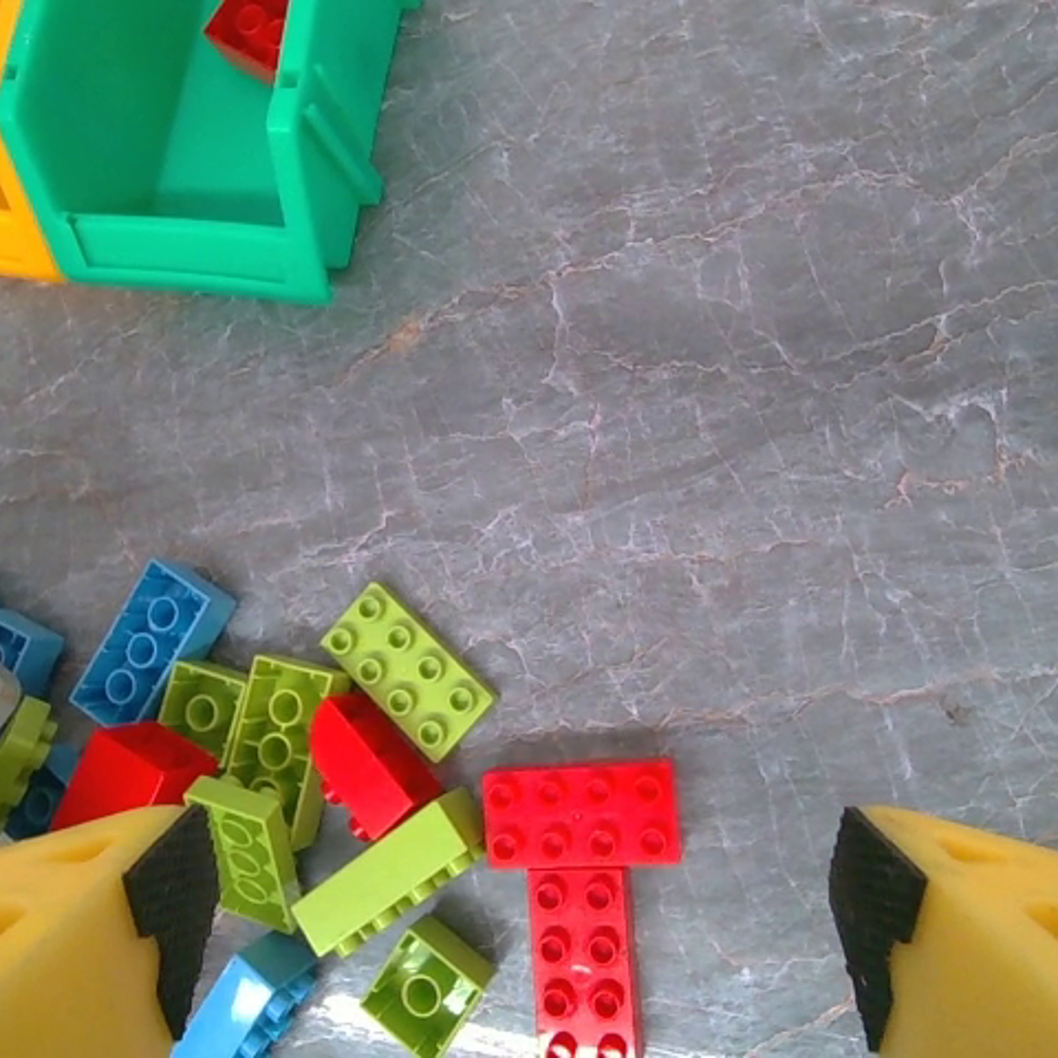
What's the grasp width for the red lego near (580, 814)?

~3.1 cm

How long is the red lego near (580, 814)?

~6.3 cm

